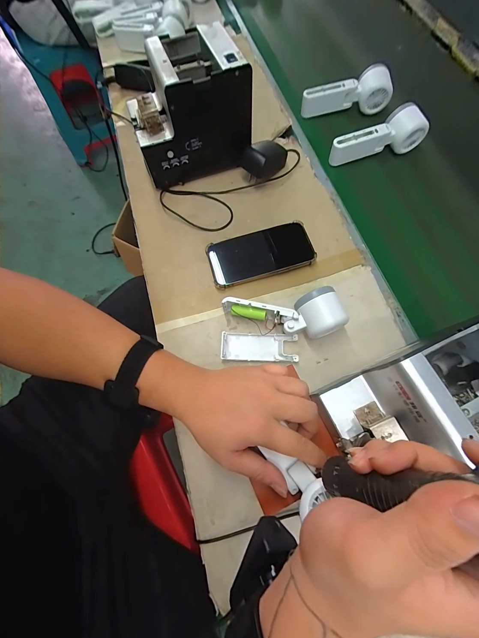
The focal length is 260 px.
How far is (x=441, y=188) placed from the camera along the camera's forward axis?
554mm

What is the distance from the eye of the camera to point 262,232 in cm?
42.6

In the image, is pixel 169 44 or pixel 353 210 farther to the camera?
pixel 353 210

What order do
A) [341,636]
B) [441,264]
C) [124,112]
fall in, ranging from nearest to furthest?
[341,636] < [124,112] < [441,264]

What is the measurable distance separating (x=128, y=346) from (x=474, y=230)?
2.475 ft

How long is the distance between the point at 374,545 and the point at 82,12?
123.4 centimetres

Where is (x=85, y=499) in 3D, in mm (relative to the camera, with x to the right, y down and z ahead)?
(-206, 241, 348)

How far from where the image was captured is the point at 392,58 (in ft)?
2.131

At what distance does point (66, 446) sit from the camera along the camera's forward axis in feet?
1.212

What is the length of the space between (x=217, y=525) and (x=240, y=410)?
0.502 feet

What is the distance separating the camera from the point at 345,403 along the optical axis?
268 millimetres

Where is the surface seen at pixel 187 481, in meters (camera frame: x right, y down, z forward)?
(-0.062, 0.192, 0.310)

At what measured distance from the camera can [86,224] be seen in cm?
147.1

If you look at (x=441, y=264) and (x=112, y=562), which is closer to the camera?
(x=112, y=562)

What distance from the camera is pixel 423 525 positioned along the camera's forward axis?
3.73 inches

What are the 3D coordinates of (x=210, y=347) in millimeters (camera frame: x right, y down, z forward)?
(-42, 40, 371)

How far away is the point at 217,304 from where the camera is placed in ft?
1.289

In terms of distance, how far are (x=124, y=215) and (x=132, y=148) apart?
398 millimetres

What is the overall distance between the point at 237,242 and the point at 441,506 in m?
0.389

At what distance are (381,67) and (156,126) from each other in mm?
454

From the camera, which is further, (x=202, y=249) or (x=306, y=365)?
(x=202, y=249)

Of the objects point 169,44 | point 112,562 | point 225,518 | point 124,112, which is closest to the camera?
point 225,518

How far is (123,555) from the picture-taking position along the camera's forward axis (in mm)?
346
